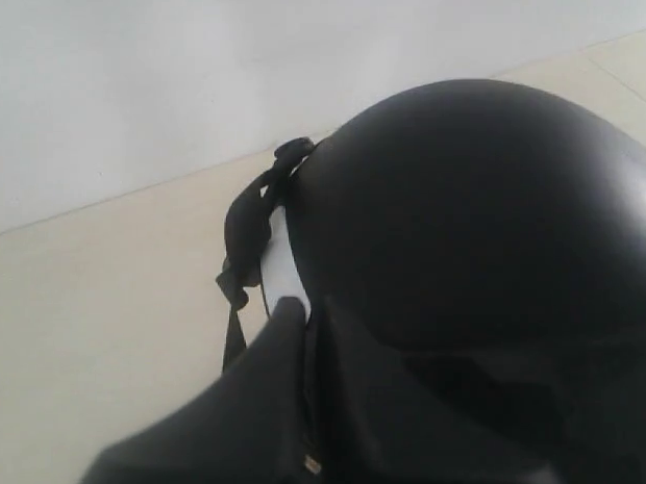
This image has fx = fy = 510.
the spot at pixel (106, 341) z-depth (m) = 0.552
depth of the spot at pixel (189, 270) (m) = 0.606
Distance (the spot at pixel (61, 139), the spot at pixel (189, 270)) (m) = 0.199
the spot at pixel (582, 76) range from camera (m) = 0.827
deeper object, the spot at pixel (404, 32) vs the spot at pixel (61, 139) = spot at pixel (404, 32)
camera depth of the spot at pixel (245, 60) (m) = 0.586
